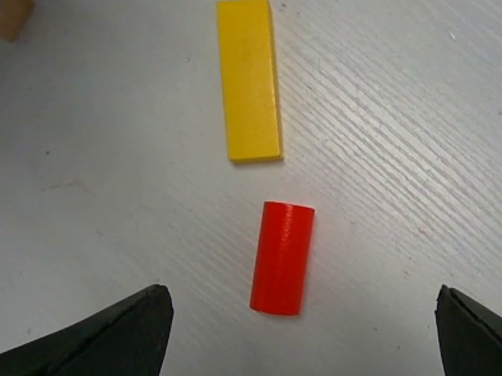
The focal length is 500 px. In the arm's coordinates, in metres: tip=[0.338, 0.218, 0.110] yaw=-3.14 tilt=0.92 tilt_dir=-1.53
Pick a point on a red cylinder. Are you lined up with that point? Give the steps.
Red cylinder: pixel (282, 255)
Spot straight below the gripper: (320, 283)
Offset right in the image: about -0.017 m
Offset up in the image: about 0.014 m
Image right, in the arm's axes = (cos(yaw), sin(yaw)) = (cos(-3.14), sin(-3.14)) = (-1.000, -0.002)
Image up, in the arm's axes = (-sin(yaw), cos(yaw)) = (0.002, -1.000)
Move = offset right * image right + offset up * image up = -0.017 * (-1.000, -0.002) + 0.014 * (0.002, -1.000) = (0.017, -0.014) m
New position = tip + move = (0.338, 0.218) + (0.017, -0.014) = (0.355, 0.204) m
Length of the move = sqrt(0.017^2 + (-0.014)^2) = 0.022 m
Lined up (within 0.02 m)? 0.022 >= 0.02, so no
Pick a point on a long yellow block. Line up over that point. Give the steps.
Long yellow block: pixel (242, 19)
Spot straight below the gripper: (320, 283)
Offset right in the image: about -0.037 m
Offset up in the image: about 0.124 m
Image right, in the arm's axes = (cos(yaw), sin(yaw)) = (cos(-3.14), sin(-3.14)) = (-1.000, -0.002)
Image up, in the arm's axes = (-sin(yaw), cos(yaw)) = (0.002, -1.000)
Move = offset right * image right + offset up * image up = -0.037 * (-1.000, -0.002) + 0.124 * (0.002, -1.000) = (0.037, -0.124) m
New position = tip + move = (0.338, 0.218) + (0.037, -0.124) = (0.375, 0.094) m
Length of the move = sqrt(0.037^2 + (-0.124)^2) = 0.129 m
Lined up before the move (within 0.02 m)? 0.129 >= 0.02, so no
